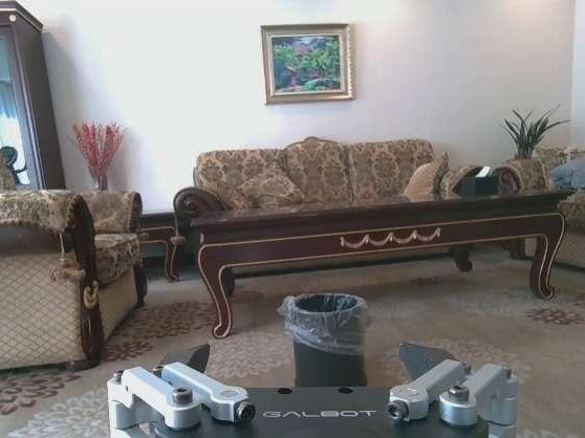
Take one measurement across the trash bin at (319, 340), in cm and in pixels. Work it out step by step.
Real size ≈ 20.1 cm
Edges: (293, 340), (363, 340)
Size in pixels = 363 - 293 = 70 px
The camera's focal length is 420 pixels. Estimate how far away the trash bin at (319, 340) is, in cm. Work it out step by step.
Depth = focal length · real size / size in pixels = 420 · 20.1 / 70 = 120.6 cm
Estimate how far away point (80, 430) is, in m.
1.138
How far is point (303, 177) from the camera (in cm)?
347.9
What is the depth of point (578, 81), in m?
3.896
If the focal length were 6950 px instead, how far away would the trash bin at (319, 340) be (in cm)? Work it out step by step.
Depth = focal length · real size / size in pixels = 6950 · 20.1 / 70 = 1995.6 cm
